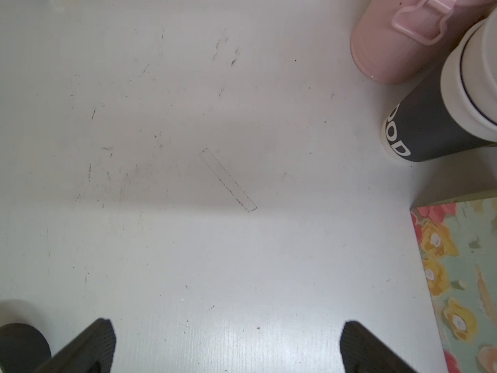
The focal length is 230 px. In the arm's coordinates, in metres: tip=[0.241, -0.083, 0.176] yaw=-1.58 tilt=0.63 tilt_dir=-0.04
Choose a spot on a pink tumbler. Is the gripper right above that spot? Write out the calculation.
Pink tumbler: at (411, 26)
Where the gripper would land: (224, 275)
Offset right in the image ≈ 0.171 m
Offset up in the image ≈ 0.216 m
Image right, in the arm's axes = (cos(yaw), sin(yaw)) = (cos(-1.58), sin(-1.58)) = (-0.009, -1.000)
Image up, in the arm's axes = (-sin(yaw), cos(yaw)) = (1.000, -0.009)
Move = offset right · image right + offset up · image up = 0.171 · (-0.009, -1.000) + 0.216 · (1.000, -0.009) = (0.214, -0.173) m
New position = tip + move = (0.241, -0.083) + (0.214, -0.173) = (0.455, -0.256) m
Distance to move = √(0.214² + (-0.173)²) = 0.275 m
Lined up (within 0.02 m)? 0.275 ≥ 0.02, so no
